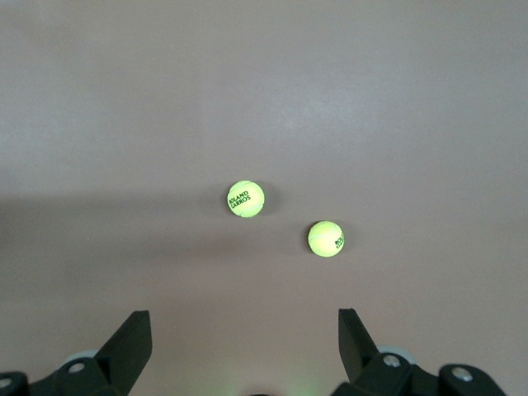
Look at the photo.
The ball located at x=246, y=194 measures 68 millimeters across.
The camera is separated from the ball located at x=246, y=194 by 586 millimeters.
